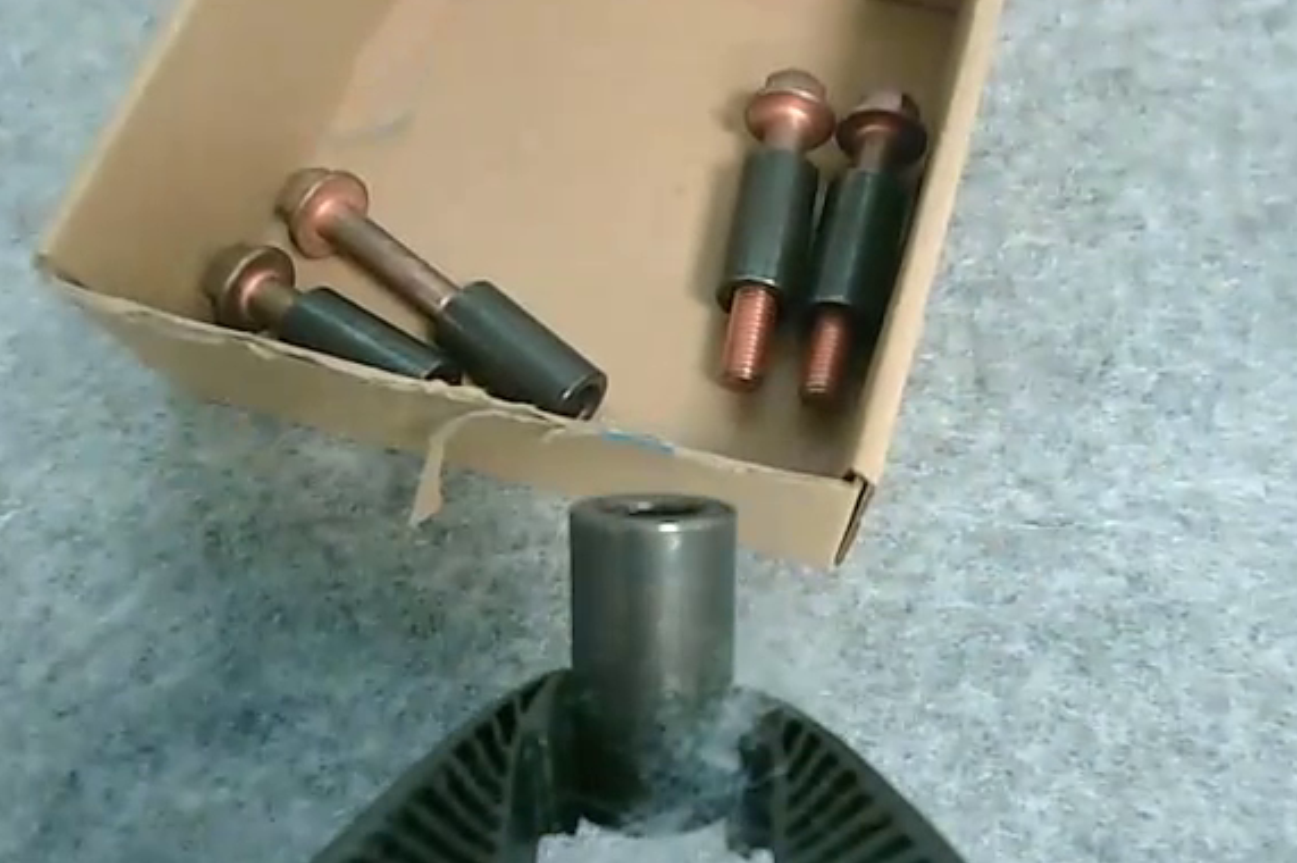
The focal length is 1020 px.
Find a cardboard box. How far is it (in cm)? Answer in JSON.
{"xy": [539, 128], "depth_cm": 25.0}
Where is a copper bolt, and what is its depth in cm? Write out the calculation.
Location: (323, 205)
Edges: (293, 173), (407, 300)
Apparent size = sqrt((407 - 293)^2 + (300 - 173)^2) = 171 px
Actual size ≈ 3.8 cm
Depth = focal length * actual size / apparent size = 1020 * 3.8 / 171 = 22.7 cm
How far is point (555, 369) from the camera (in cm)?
20.9
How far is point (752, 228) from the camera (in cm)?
22.2
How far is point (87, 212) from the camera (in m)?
0.19
